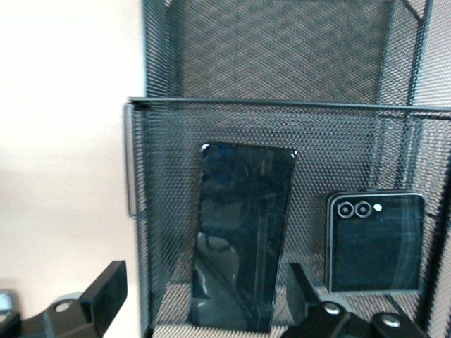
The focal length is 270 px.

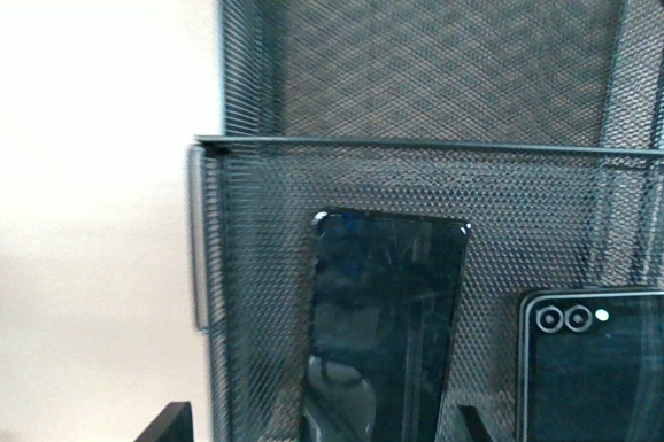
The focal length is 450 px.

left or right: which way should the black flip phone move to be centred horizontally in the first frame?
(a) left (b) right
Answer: a
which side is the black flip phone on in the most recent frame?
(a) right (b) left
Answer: a
